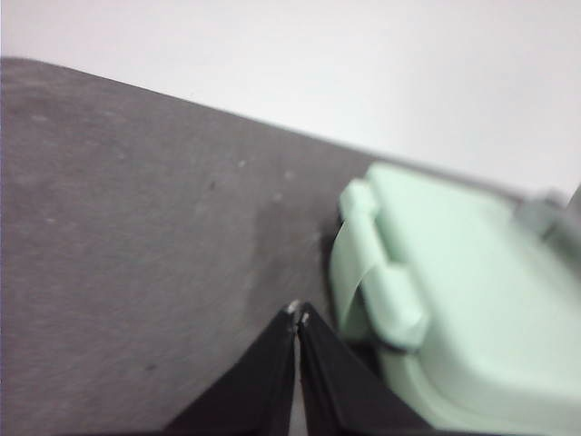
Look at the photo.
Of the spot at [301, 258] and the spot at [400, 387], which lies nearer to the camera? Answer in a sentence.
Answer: Looking at the spot at [301, 258] and the spot at [400, 387], what sits nearer the lens is the spot at [400, 387].
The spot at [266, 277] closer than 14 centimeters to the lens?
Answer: no
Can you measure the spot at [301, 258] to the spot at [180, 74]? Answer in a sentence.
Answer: The actual distance between the spot at [301, 258] and the spot at [180, 74] is close to 42.6 centimeters.
